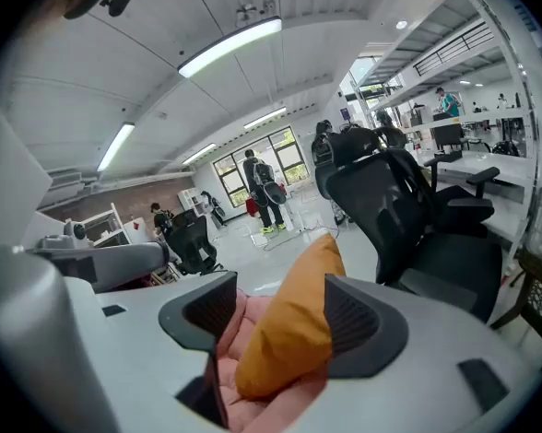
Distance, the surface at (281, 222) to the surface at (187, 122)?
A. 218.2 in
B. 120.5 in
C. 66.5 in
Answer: B
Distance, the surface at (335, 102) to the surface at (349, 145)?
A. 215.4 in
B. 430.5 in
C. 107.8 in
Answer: A
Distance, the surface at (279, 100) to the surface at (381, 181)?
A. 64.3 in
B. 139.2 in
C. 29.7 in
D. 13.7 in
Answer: B
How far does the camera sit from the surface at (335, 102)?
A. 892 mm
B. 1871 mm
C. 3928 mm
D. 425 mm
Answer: C
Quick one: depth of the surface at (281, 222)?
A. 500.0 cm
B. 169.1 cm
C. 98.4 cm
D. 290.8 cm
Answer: D
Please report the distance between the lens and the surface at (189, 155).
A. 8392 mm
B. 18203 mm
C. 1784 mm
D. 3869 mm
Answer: D
